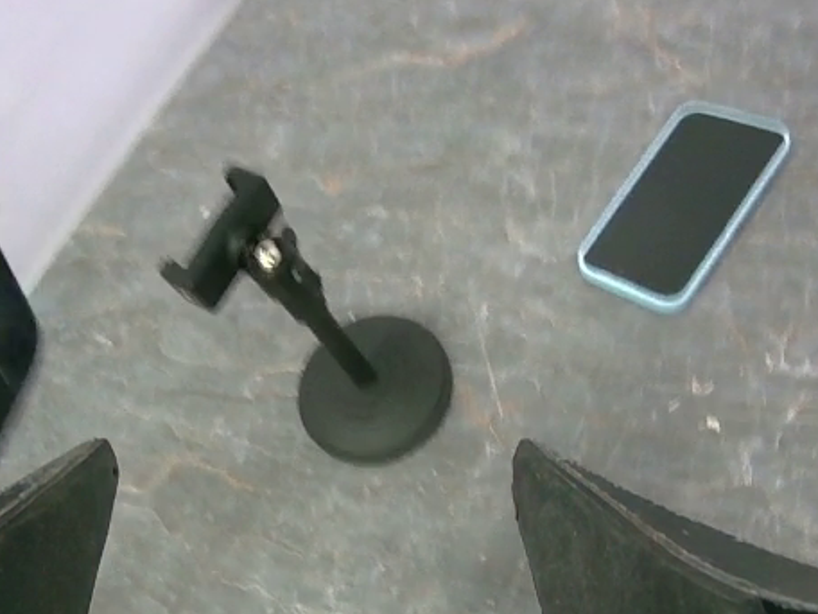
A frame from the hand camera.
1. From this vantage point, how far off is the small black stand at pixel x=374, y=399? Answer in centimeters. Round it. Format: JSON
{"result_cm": 48}
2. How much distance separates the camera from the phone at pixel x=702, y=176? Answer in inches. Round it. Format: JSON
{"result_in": 18}
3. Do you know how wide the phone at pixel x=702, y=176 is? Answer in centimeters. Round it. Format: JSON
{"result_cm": 8}
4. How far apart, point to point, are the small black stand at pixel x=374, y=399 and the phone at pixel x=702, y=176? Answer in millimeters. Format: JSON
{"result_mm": 265}
